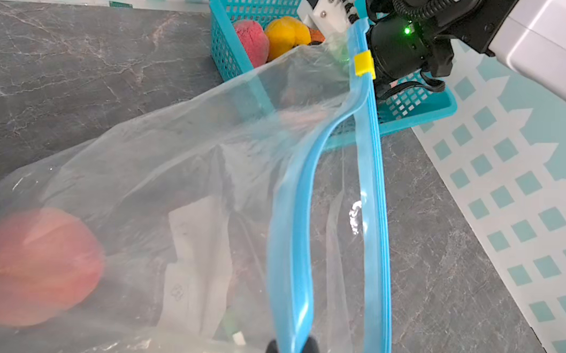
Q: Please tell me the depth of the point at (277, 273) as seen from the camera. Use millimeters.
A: Approx. 90 mm.
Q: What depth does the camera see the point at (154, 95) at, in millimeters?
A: Approx. 442 mm.
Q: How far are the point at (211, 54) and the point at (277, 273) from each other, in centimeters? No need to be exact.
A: Approx. 47 cm.
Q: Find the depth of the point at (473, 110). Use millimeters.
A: Approx. 629 mm.
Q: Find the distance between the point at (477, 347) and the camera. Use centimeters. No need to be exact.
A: Approx. 49 cm.
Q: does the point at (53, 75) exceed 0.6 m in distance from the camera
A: No.
